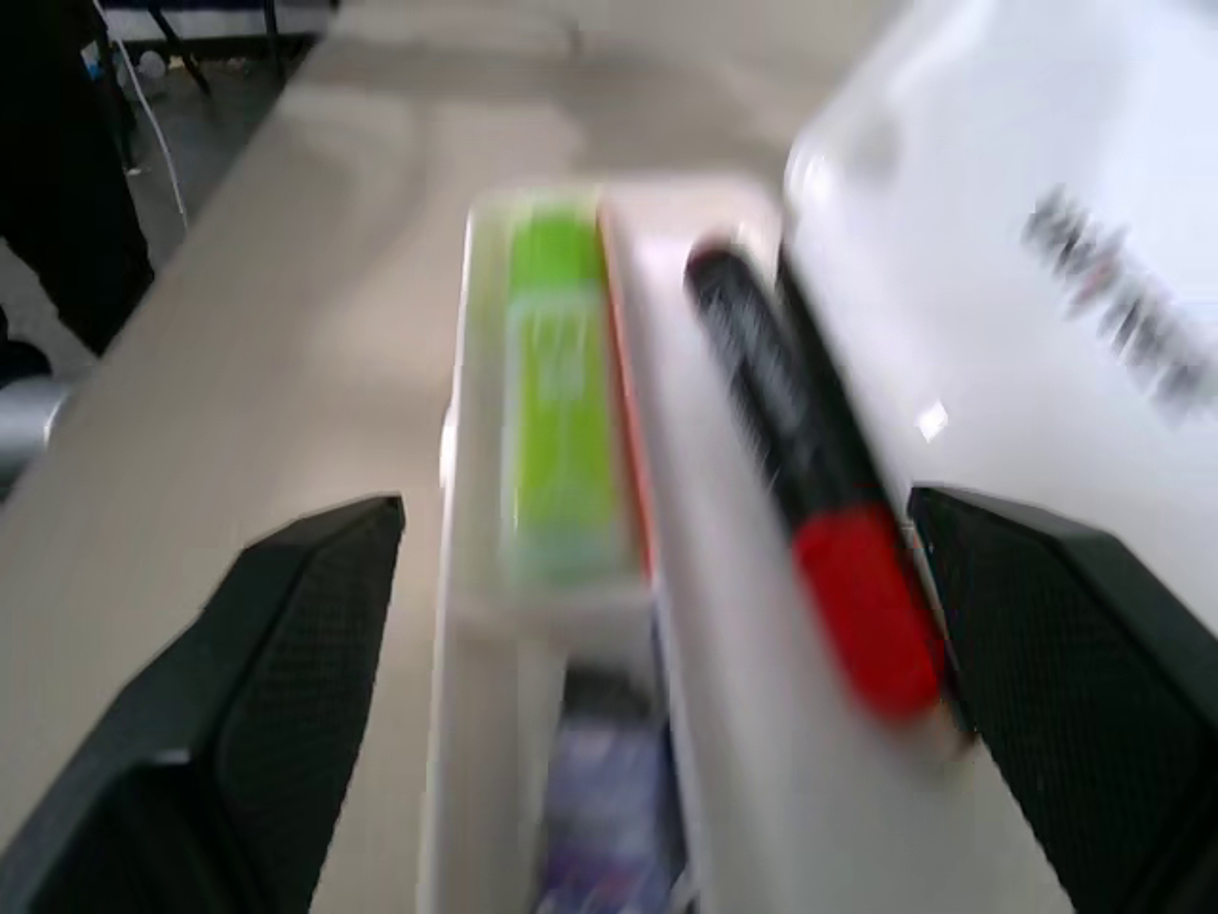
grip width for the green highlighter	2.2 centimeters
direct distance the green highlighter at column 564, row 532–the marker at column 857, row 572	5.1 centimeters
